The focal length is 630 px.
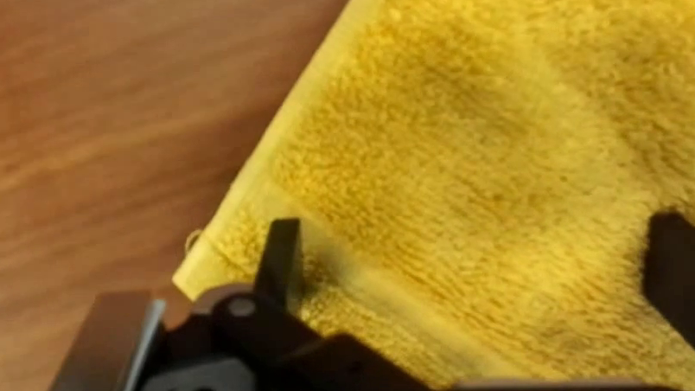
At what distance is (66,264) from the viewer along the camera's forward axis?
17.9cm

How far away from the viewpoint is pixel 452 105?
0.508 feet

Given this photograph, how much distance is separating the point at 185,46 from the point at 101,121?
3.0 cm

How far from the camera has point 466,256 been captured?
0.525 ft

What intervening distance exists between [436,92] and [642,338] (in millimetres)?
81

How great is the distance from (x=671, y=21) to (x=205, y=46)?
0.114 metres

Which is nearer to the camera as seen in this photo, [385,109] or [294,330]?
[294,330]

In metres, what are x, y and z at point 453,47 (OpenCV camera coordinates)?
(0.026, -0.036, 0.152)

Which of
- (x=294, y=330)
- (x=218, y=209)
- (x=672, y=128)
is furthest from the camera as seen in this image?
(x=218, y=209)

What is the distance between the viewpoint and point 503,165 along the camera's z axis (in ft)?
0.512

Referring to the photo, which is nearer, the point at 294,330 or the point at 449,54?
the point at 294,330

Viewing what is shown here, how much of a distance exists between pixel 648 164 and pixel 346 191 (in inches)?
2.94

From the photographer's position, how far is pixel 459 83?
6.04 inches

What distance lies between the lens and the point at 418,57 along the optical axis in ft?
0.504

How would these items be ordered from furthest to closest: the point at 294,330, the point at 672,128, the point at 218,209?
the point at 218,209 → the point at 672,128 → the point at 294,330

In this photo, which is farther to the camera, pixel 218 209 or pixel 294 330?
pixel 218 209

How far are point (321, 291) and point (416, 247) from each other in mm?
27

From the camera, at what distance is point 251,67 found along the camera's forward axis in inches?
6.32

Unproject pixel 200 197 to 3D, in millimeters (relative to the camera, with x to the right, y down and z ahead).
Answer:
(-39, 0, 171)

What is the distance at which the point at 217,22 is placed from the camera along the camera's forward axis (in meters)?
0.158

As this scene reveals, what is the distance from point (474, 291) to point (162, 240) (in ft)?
0.278

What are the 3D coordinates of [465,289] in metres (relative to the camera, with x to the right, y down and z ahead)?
(0.030, 0.024, 0.161)

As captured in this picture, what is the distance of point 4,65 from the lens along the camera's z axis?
0.540 feet
